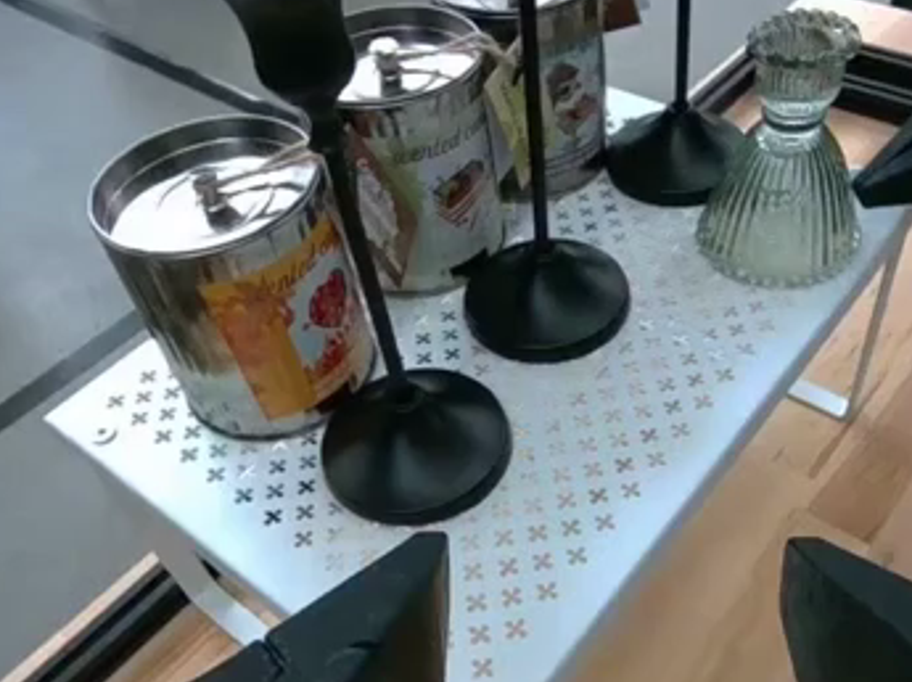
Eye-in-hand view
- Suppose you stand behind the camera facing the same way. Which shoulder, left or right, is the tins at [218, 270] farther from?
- Right.
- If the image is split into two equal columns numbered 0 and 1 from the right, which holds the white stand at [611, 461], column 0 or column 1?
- Column 0.
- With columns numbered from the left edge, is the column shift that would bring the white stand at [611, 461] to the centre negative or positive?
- Negative.
